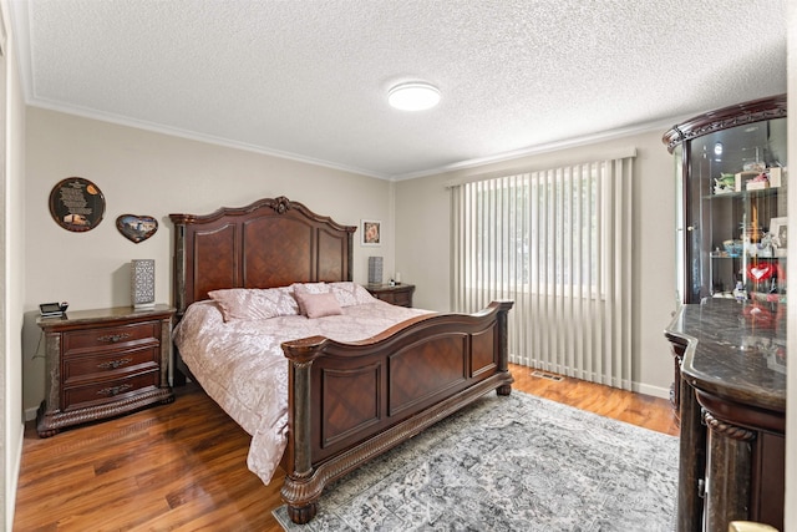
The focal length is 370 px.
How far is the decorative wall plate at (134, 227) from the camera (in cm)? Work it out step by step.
Endpoints: (115, 226), (158, 226)
Real span ≈ 38.7 cm
Span in the image = 158 − 115 = 43 px
Distance from the camera = focal length × real span / span in the image = 370 × 38.7 / 43 = 333.0 cm
